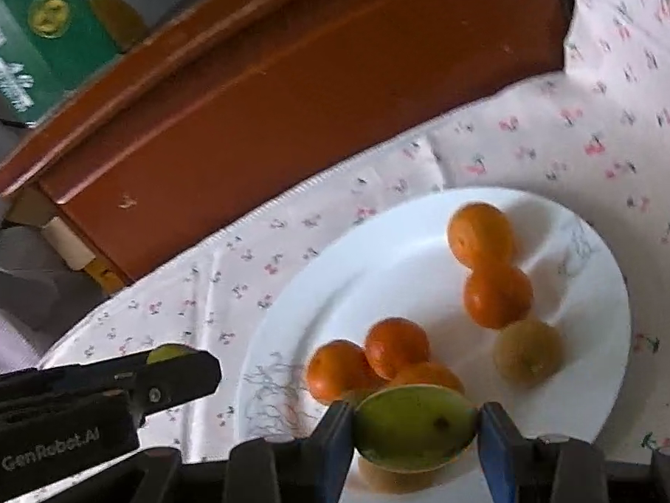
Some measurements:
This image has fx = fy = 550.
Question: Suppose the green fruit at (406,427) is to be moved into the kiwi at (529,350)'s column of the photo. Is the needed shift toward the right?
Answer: yes

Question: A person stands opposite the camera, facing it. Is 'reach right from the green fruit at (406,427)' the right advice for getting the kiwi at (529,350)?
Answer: no

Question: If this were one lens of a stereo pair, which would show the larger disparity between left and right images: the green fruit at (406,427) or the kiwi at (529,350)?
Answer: the green fruit

